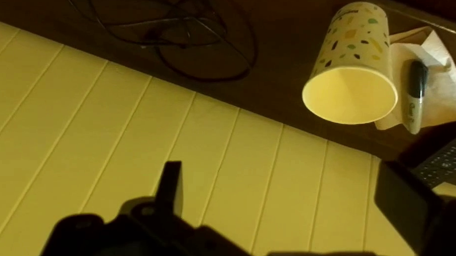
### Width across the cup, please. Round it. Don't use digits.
seven centimetres

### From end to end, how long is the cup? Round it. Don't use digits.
thirteen centimetres

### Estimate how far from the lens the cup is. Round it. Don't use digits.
thirty-nine centimetres

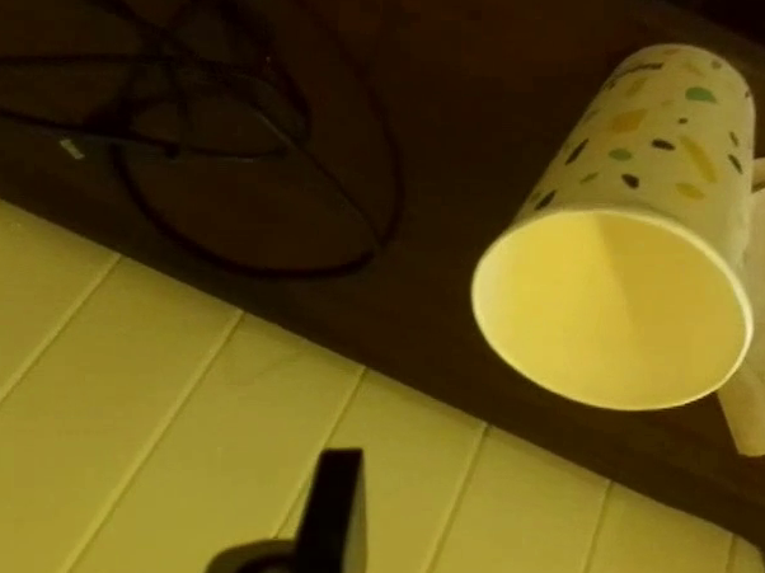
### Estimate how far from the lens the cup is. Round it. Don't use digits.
thirty-two centimetres

